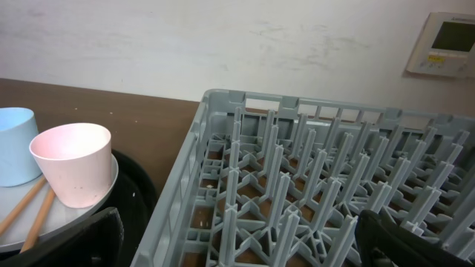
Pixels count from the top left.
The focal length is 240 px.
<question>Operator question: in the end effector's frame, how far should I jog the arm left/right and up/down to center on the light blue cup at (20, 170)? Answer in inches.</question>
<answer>10.6in to the left and 3.8in down.</answer>
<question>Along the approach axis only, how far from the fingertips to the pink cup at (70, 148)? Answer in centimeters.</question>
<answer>18.3cm.</answer>
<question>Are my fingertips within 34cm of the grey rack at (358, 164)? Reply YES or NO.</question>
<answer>YES.</answer>
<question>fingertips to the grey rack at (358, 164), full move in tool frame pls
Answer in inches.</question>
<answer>6.1in to the right, 3.6in down and 7.4in forward.</answer>
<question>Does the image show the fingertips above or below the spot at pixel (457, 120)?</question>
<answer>Below.</answer>
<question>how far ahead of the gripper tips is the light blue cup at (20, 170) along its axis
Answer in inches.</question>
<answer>7.0in.</answer>
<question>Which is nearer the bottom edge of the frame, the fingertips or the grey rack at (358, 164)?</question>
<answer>The fingertips.</answer>
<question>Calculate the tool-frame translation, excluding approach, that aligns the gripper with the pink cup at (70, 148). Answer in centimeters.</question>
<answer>20.2cm to the left and 6.7cm down.</answer>
